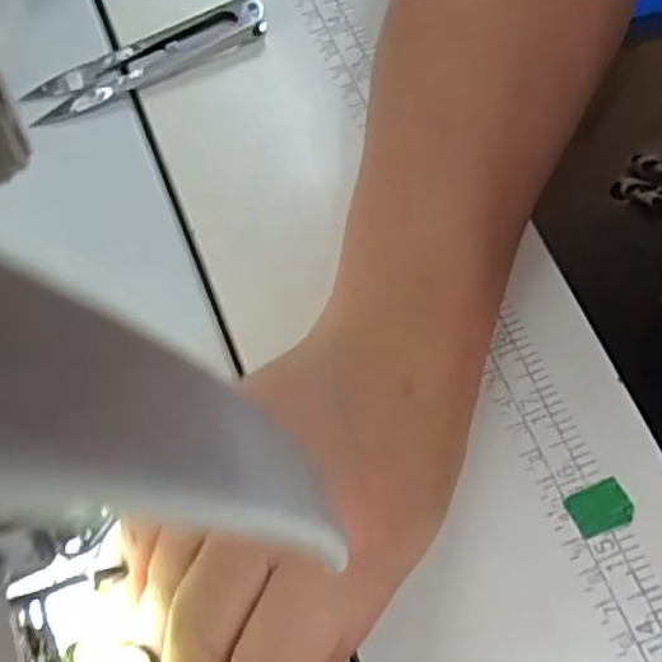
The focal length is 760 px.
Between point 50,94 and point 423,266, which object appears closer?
point 423,266

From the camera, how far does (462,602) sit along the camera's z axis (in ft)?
0.785

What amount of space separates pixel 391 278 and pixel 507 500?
8.5 centimetres

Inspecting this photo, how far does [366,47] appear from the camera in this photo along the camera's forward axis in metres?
0.317

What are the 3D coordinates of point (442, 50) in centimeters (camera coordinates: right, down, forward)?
(3.6, -9.2, 25.2)

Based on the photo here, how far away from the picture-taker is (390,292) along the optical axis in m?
0.227

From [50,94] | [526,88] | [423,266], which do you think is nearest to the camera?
[423,266]

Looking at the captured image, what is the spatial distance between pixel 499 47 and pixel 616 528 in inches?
6.32

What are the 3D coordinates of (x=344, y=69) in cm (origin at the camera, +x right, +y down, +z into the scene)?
(0.5, -10.7, 31.4)

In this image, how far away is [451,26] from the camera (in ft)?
0.832

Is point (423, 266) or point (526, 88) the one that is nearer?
point (423, 266)

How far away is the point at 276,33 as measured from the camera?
1.039 feet

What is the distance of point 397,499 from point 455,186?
0.339 ft

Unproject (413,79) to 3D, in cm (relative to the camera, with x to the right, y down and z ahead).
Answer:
(2.7, -8.3, 25.4)

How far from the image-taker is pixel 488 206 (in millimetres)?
240

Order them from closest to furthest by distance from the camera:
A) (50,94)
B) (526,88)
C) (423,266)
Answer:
(423,266)
(526,88)
(50,94)

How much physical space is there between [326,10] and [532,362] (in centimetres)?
17.2

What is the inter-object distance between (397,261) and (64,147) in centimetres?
15.4

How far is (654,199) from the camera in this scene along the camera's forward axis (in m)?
0.474

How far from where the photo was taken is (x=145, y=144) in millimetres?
305

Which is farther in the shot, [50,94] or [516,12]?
[50,94]

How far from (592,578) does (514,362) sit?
0.075m

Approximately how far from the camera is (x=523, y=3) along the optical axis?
0.254 meters
